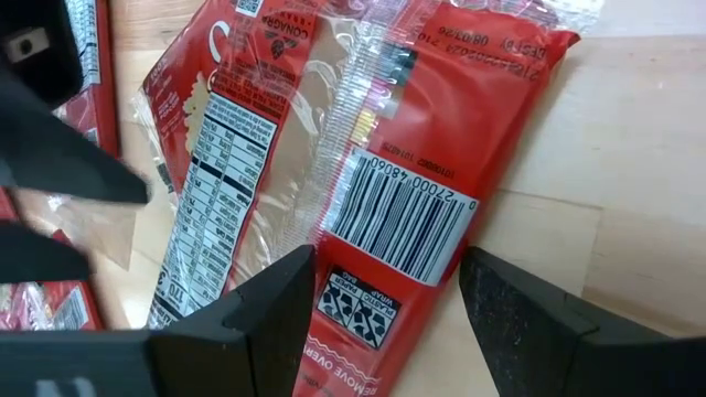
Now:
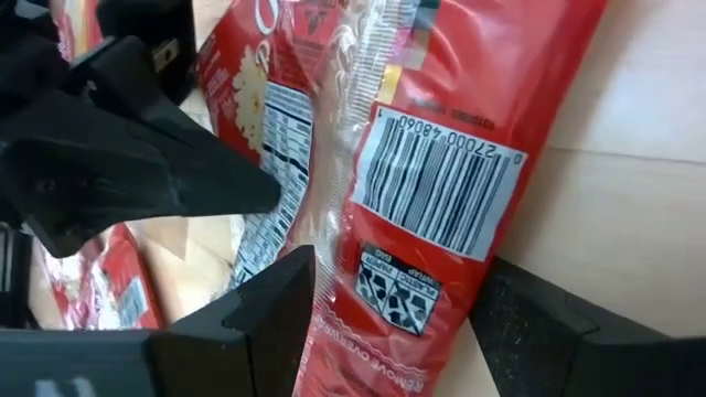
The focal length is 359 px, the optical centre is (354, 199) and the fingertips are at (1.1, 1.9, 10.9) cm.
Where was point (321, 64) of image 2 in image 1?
[285, 92]
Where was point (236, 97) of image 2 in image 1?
[186, 121]
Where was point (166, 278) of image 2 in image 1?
[108, 289]
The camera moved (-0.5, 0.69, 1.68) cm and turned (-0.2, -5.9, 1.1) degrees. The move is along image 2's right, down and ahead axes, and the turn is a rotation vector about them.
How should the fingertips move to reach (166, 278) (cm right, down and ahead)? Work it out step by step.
Same point in image 1: (108, 289)
Lens distortion: small
Corrected for the turn = (108, 289) rotated by (0.2, 5.9, -1.1) degrees = (161, 286)
Disparity in y = 286 - 278 = 8 px, too small to triangulate
Depth by eye ≈ 22.4 cm
Right of the camera = (x - centre x) · depth / focal length = (166 - 354) · 22.4 / 359 = -11.7 cm
Down from the camera = (y - centre y) · depth / focal length = (278 - 199) · 22.4 / 359 = 4.9 cm
From the fingertips = (right, down, depth) - fingertips = (-11.7, 4.9, 22.4) - (1.1, 1.9, 10.9) = (-12.8, 3.0, 11.5) cm
Would closing now pinch that exact spot? no
